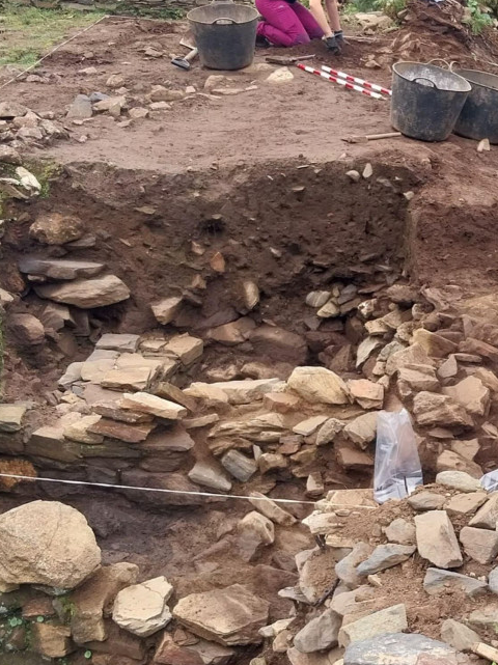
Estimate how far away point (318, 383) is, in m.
4.891
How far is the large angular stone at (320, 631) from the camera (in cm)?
311.1
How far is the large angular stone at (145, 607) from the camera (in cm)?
393.0
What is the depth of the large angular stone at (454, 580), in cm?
301.6
